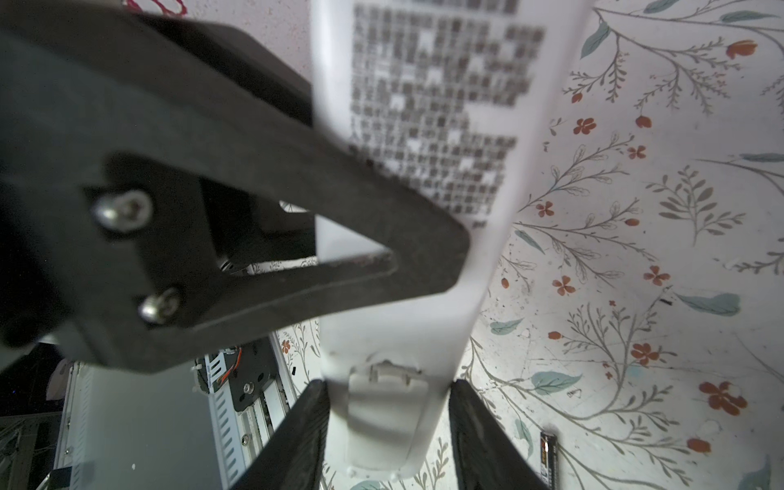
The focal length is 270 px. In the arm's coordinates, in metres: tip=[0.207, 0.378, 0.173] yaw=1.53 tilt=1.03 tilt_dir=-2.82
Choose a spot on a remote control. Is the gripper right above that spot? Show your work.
Remote control: pixel (399, 335)
Spot straight below the gripper: (386, 394)
Offset right in the picture ≈ 0.016 m
Offset up in the picture ≈ 0.015 m
Picture right, in the arm's axes = (cos(yaw), sin(yaw)) = (cos(1.53), sin(1.53)) = (0.041, 0.999)
Picture up, in the arm's axes = (-sin(yaw), cos(yaw)) = (-0.999, 0.041)
Move = offset right * picture right + offset up * picture up = 0.016 * (0.041, 0.999) + 0.015 * (-0.999, 0.041) = (-0.014, 0.017) m
Target = tip + move = (0.207, 0.378) + (-0.014, 0.017) = (0.193, 0.395) m
Length of the move = sqrt((-0.014)^2 + 0.017^2) = 0.022 m
Lined up (within 0.02 m)? 0.022 >= 0.02, so no
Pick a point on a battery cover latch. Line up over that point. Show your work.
Battery cover latch: pixel (388, 371)
Spot straight below the gripper: (386, 394)
Offset right in the picture ≈ 0.008 m
Offset up in the picture ≈ 0.006 m
Picture right, in the arm's axes = (cos(yaw), sin(yaw)) = (cos(1.53), sin(1.53)) = (0.041, 0.999)
Picture up, in the arm's axes = (-sin(yaw), cos(yaw)) = (-0.999, 0.041)
Move = offset right * picture right + offset up * picture up = 0.008 * (0.041, 0.999) + 0.006 * (-0.999, 0.041) = (-0.006, 0.008) m
Target = tip + move = (0.207, 0.378) + (-0.006, 0.008) = (0.201, 0.386) m
Length of the move = sqrt((-0.006)^2 + 0.008^2) = 0.010 m
Lined up to begin with (within 0.02 m)? 0.010 < 0.02, so yes
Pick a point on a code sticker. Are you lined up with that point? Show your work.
Code sticker: pixel (433, 105)
Spot straight below the gripper: (386, 394)
Offset right in the picture ≈ 0.044 m
Offset up in the picture ≈ 0.045 m
Picture right, in the arm's axes = (cos(yaw), sin(yaw)) = (cos(1.53), sin(1.53)) = (0.041, 0.999)
Picture up, in the arm's axes = (-sin(yaw), cos(yaw)) = (-0.999, 0.041)
Move = offset right * picture right + offset up * picture up = 0.044 * (0.041, 0.999) + 0.045 * (-0.999, 0.041) = (-0.043, 0.046) m
Target = tip + move = (0.207, 0.378) + (-0.043, 0.046) = (0.164, 0.424) m
Length of the move = sqrt((-0.043)^2 + 0.046^2) = 0.063 m
Lined up (within 0.02 m)? 0.063 >= 0.02, so no
